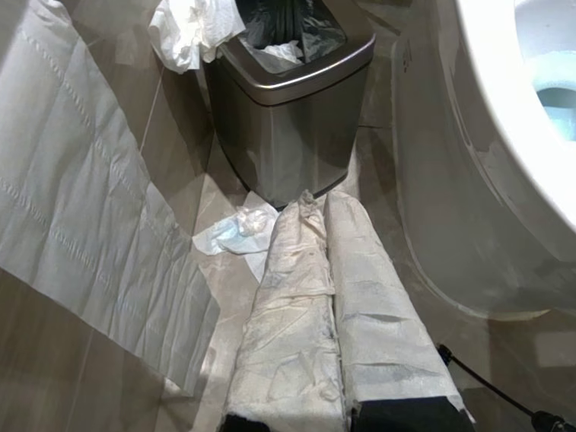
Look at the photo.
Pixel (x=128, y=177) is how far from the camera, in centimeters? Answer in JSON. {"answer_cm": 27.1}
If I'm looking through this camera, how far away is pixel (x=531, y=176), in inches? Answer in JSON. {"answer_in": 14.6}
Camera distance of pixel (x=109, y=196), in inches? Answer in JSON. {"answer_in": 9.9}
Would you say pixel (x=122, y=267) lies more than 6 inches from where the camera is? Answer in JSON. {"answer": true}
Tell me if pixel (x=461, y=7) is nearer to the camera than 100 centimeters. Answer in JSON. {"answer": true}
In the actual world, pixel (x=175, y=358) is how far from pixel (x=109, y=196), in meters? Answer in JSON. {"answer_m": 0.222}
